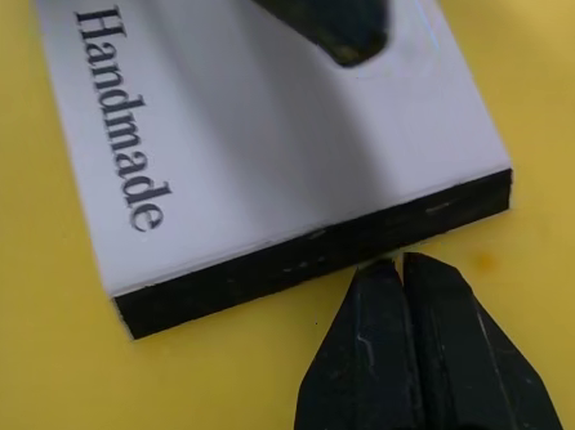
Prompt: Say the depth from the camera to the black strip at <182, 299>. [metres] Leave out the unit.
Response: 0.090

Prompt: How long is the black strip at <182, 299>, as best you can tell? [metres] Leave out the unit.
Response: 0.081

